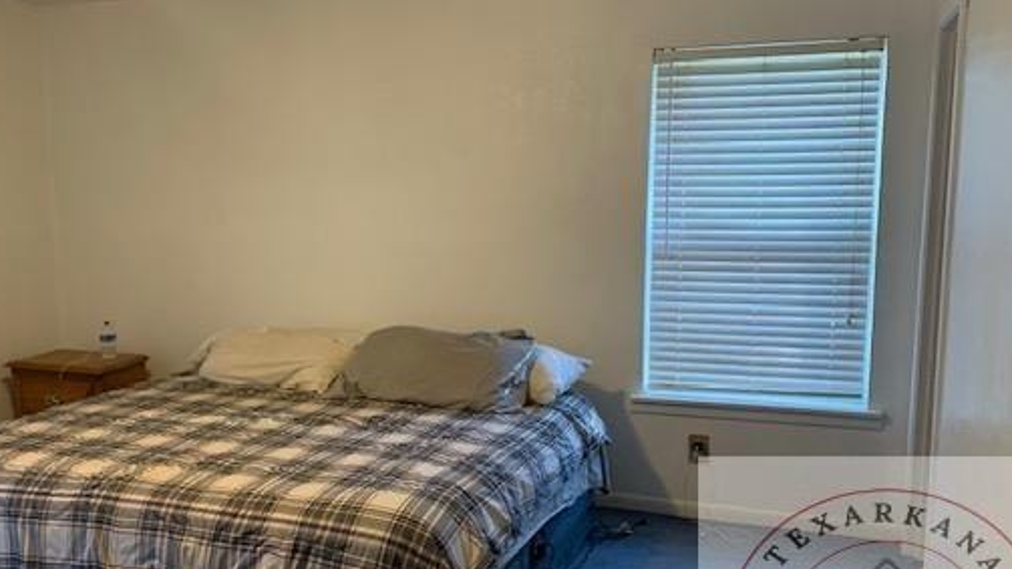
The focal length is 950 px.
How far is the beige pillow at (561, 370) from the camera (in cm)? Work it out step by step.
Edges: (528, 371), (587, 371)
Real size: about 22.3 cm
Apparent size = 587 - 528 = 59 px
Distance from the camera = focal length * real size / apparent size = 950 * 22.3 / 59 = 359.1 cm
